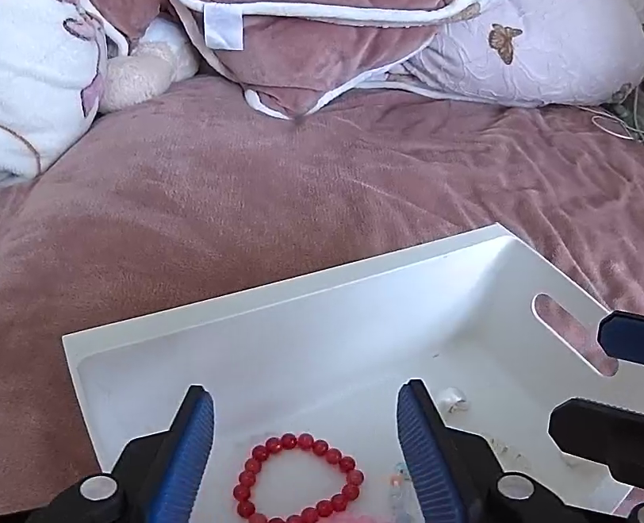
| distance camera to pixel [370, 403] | 30.8 cm |
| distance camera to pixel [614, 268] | 44.3 cm |
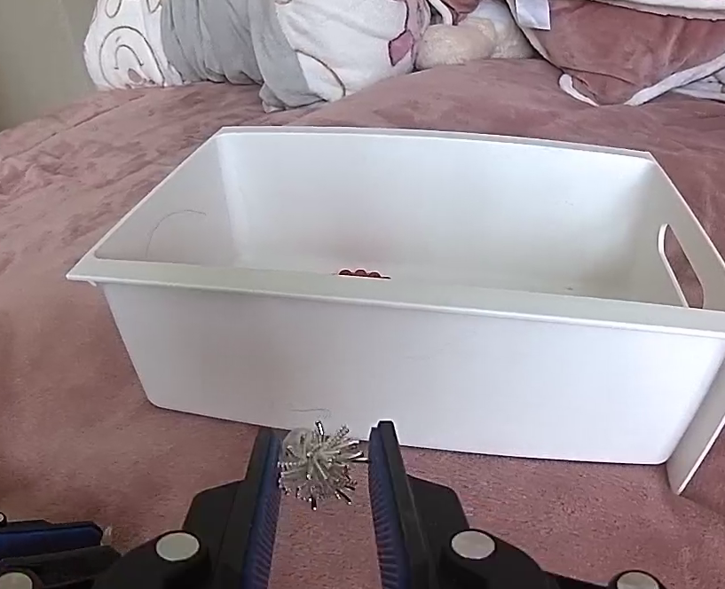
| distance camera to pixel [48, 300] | 33.4 cm |
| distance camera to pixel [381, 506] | 9.5 cm |
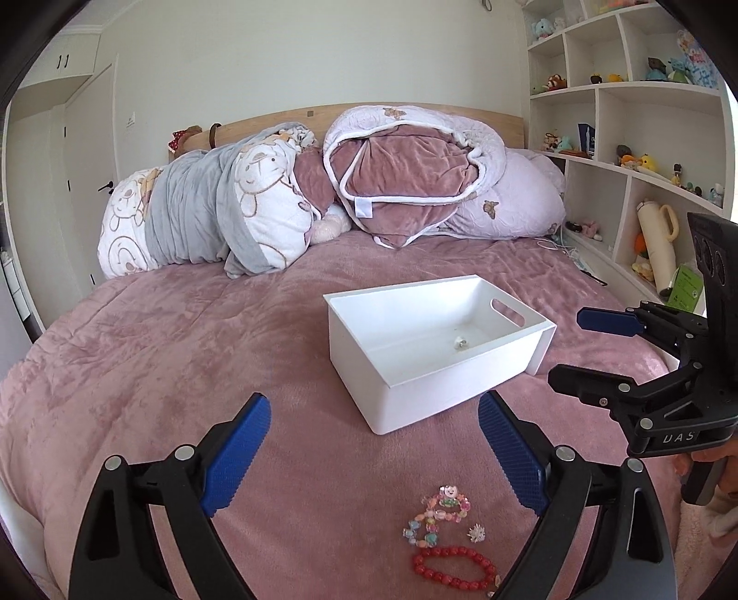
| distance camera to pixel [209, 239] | 74.7 cm |
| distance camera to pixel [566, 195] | 83.3 cm |
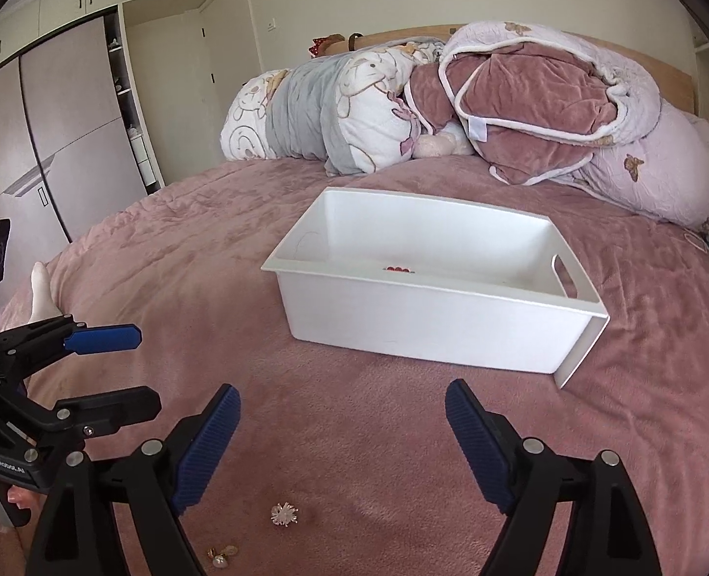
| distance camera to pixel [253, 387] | 25.7 cm |
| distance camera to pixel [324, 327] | 27.4 cm |
